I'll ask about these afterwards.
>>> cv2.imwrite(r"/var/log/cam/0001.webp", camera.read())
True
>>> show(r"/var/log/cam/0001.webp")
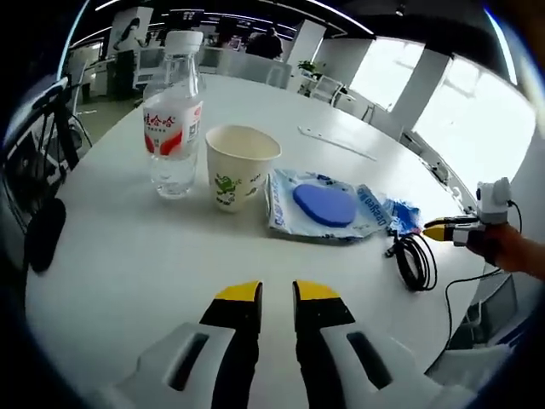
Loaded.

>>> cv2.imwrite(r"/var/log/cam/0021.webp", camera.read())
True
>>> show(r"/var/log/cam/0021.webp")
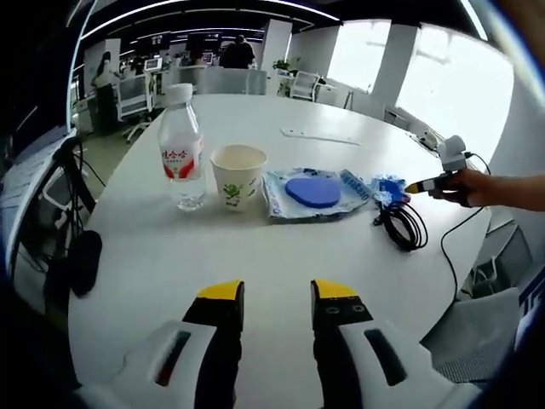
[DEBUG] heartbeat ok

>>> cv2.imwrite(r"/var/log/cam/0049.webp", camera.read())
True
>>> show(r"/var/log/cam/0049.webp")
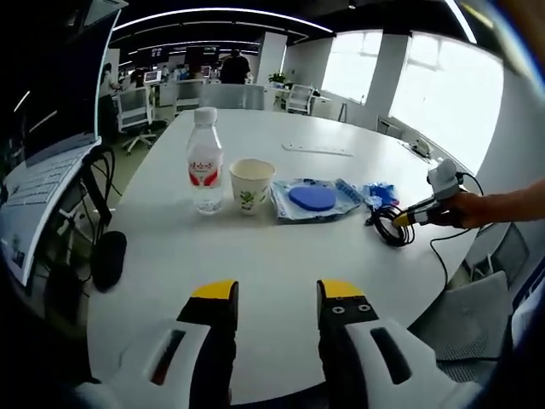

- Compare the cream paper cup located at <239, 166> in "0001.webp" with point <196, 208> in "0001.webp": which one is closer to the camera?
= cream paper cup located at <239, 166> in "0001.webp"
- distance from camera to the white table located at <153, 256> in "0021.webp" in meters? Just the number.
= 0.183
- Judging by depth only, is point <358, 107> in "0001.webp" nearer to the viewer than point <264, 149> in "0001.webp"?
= No
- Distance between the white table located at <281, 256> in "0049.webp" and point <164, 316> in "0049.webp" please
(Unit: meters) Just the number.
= 0.188
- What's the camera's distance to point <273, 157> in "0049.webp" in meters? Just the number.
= 0.512
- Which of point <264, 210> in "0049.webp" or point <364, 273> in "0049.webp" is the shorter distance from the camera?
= point <364, 273> in "0049.webp"
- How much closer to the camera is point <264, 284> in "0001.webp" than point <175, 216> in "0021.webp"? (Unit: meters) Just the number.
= 0.076
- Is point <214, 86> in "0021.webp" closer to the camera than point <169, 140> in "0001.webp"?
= No
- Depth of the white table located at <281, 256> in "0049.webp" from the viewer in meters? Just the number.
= 0.262
